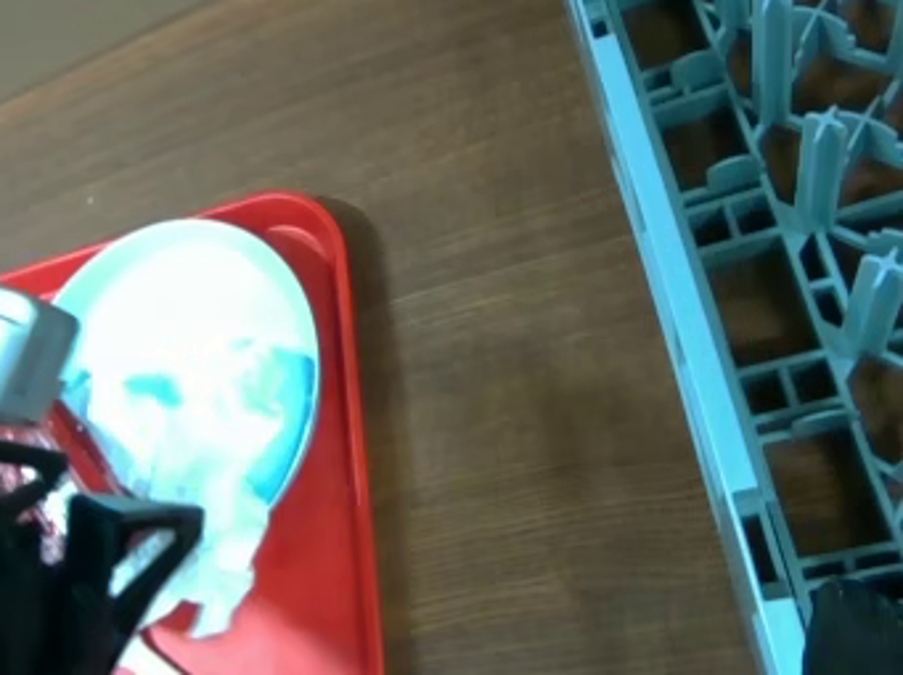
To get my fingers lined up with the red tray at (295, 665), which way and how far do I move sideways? 4.7cm left to line up with the red tray at (295, 665).
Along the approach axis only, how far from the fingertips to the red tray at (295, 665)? Estimated 20.0cm.
